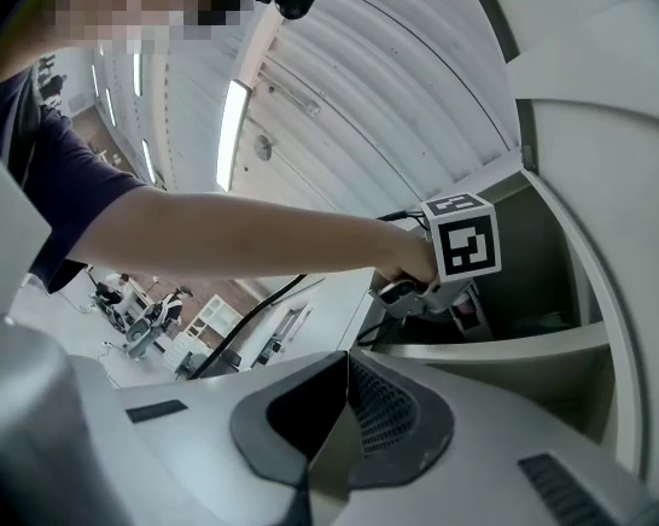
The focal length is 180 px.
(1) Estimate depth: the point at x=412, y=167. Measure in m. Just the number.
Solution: 1.170
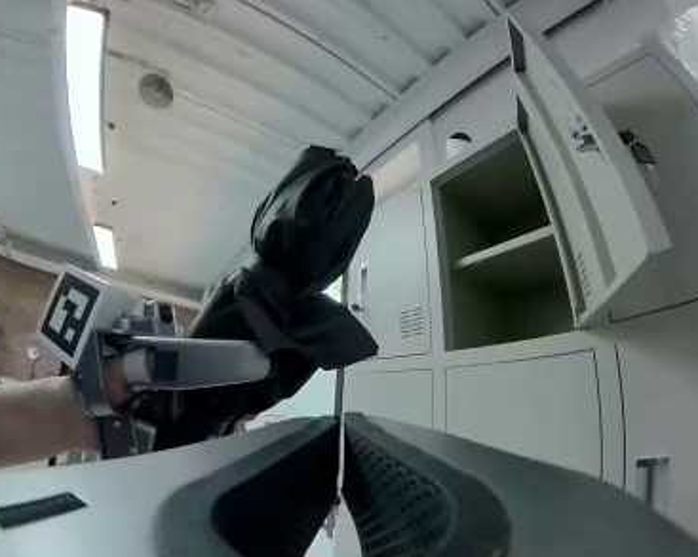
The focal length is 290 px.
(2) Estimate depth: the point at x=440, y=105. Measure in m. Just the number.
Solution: 1.369
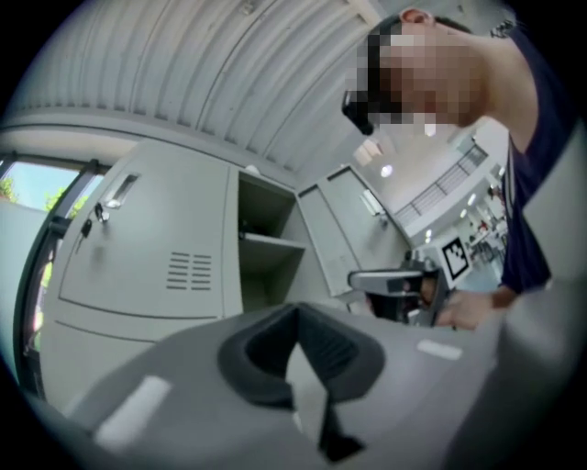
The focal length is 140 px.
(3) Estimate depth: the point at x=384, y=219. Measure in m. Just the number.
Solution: 0.368
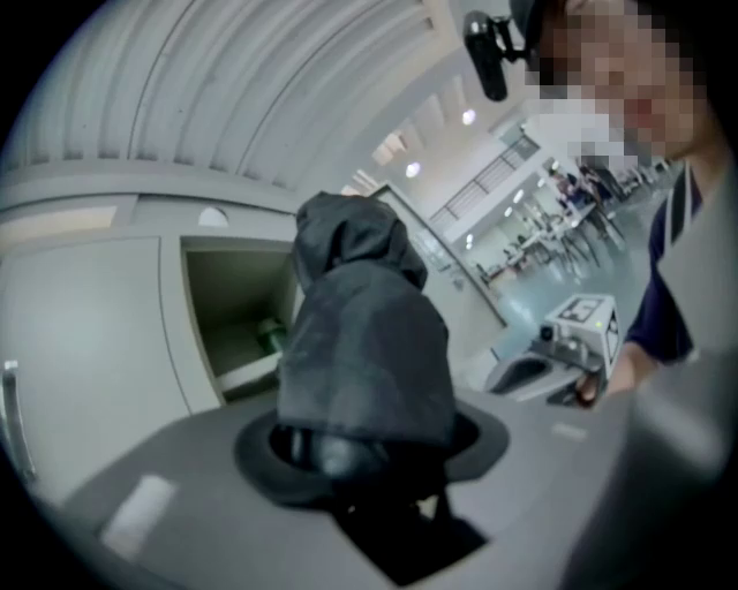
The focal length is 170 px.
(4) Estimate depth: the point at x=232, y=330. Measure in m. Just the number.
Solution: 0.464
